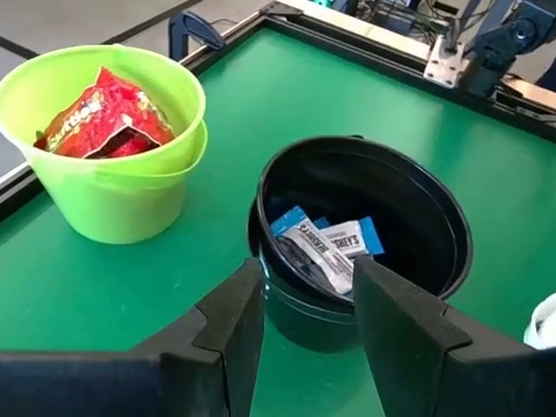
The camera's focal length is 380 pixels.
Moving the lime green bucket at (118,196) horizontally to reach the black bucket at (339,175): right or left?
Options: left | right
right
Which side of the frame must the red candy packet at (112,125) be shifted toward so it is in line with the gripper?
Options: right | left
right
If the red candy packet at (112,125) is your reference, is the lime green bucket at (118,196) up or down in this image?
Options: up | down
down
